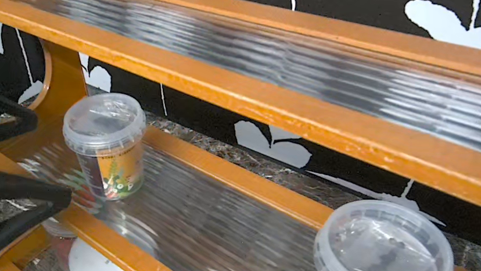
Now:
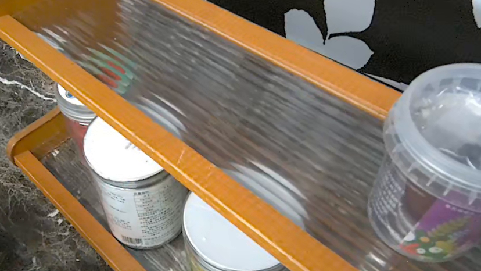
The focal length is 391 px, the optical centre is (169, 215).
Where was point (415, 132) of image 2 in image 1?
[334, 259]
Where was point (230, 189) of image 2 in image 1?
out of view
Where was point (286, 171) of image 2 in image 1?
out of view
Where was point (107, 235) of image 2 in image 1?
out of view
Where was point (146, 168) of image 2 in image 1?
out of view
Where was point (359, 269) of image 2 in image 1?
out of view
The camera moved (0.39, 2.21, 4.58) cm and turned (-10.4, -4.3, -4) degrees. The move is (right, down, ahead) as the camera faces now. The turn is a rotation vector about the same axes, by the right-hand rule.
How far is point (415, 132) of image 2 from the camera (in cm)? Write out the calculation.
Same point in image 1: (334, 259)
Lens distortion: small, but non-square pixels can throw off triangulation
Depth by eye ~ 16.1 cm
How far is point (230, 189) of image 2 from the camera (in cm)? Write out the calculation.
Same point in image 1: out of view, so can't triangulate
Depth by eye ~ 23.0 cm
